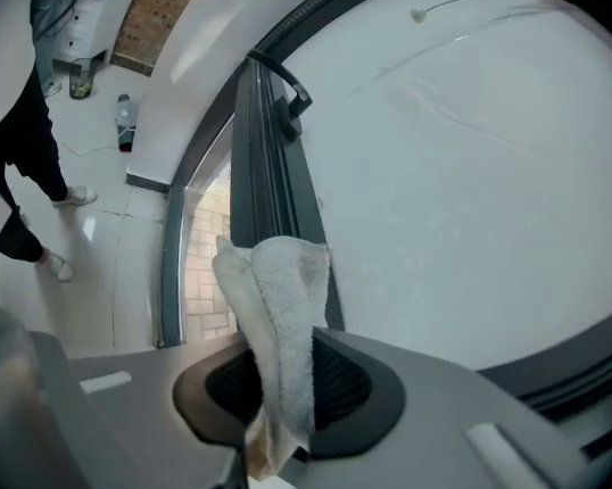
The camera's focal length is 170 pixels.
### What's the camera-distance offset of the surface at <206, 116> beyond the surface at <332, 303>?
Approximately 13.9 inches.

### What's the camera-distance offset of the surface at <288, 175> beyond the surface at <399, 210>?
Approximately 1.2 inches.

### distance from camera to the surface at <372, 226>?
About 7.0 inches.

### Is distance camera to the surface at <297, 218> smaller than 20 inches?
yes

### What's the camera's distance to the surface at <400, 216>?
It's roughly 6.4 inches from the lens.

